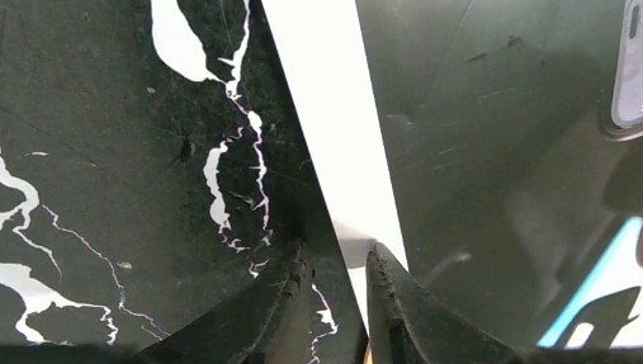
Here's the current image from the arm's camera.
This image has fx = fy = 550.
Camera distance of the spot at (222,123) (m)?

About 0.119 metres.

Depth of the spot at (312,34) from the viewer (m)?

About 0.107 metres.

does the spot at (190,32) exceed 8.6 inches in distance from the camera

No.

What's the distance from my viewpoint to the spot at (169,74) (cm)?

About 10.9 centimetres.

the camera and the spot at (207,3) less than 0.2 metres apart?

Yes.

